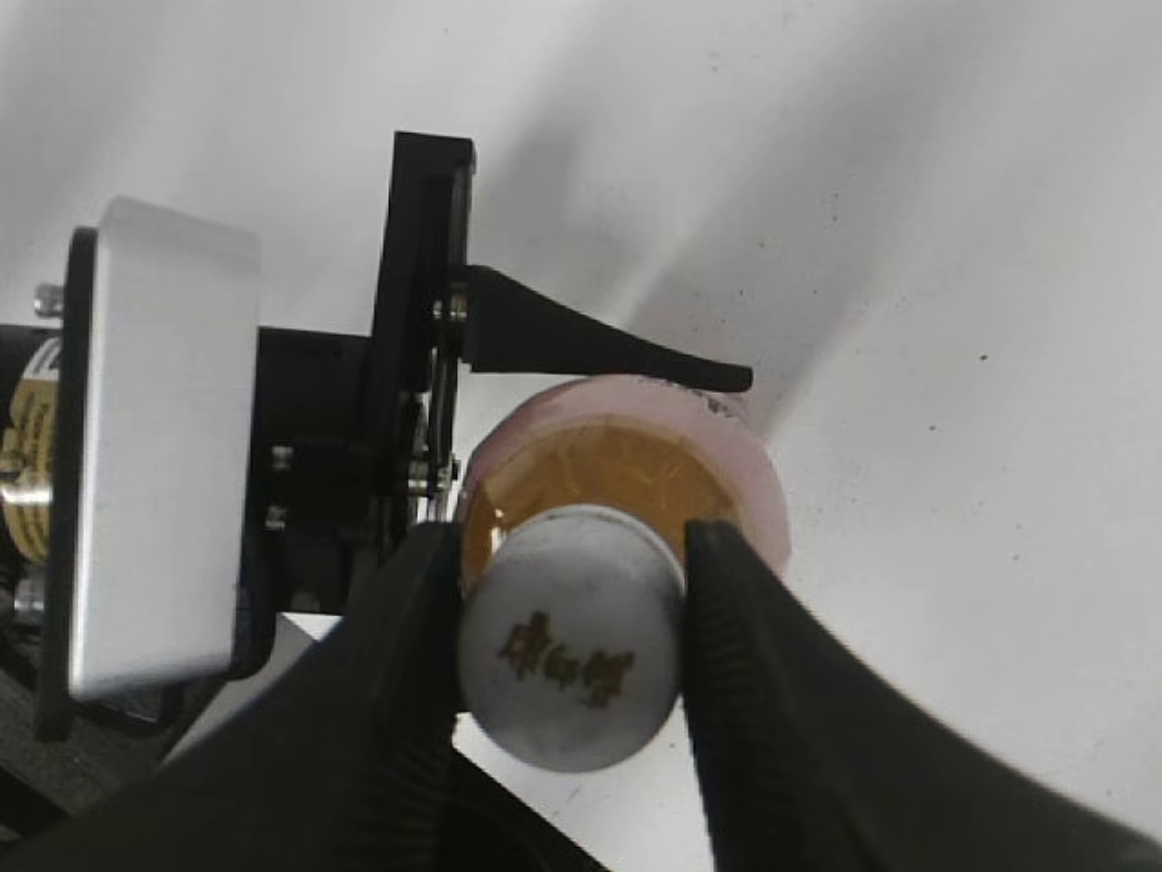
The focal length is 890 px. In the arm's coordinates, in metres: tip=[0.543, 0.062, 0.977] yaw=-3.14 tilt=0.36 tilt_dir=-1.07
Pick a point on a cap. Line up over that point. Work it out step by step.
Cap: at (567, 662)
Going straight down, the gripper lands at: (576, 590)
Gap right in the picture: about 0.000 m
Gap up in the picture: about -0.006 m
Picture right, in the arm's axes = (cos(yaw), sin(yaw)) = (cos(-3.14), sin(-3.14)) = (-1.000, -0.002)
Picture up, in the arm's axes = (-sin(yaw), cos(yaw)) = (0.002, -1.000)
Move = gap right * picture right + gap up * picture up = 0.000 * (-1.000, -0.002) + (-0.006) * (0.002, -1.000) = (0.000, 0.006) m
Target = tip + move = (0.543, 0.062) + (0.000, 0.006) = (0.543, 0.068) m
Distance to move = sqrt(0.000^2 + 0.006^2) = 0.006 m
Lined up to begin with (within 0.02 m)? 0.006 < 0.02, so yes
